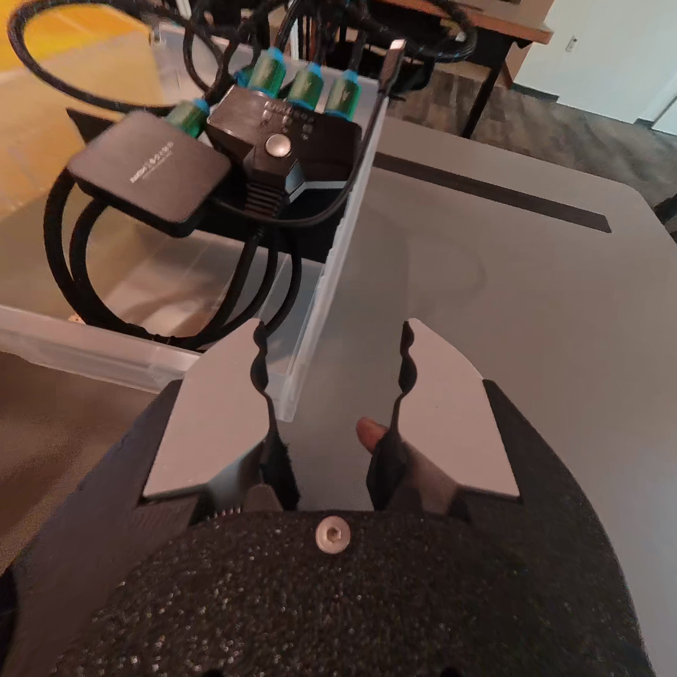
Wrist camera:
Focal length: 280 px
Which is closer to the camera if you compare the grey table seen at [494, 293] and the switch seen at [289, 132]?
The switch, I think.
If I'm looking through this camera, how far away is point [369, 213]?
It's about 0.320 m away.
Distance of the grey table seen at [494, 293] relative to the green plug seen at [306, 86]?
Estimated: 0.229 m.
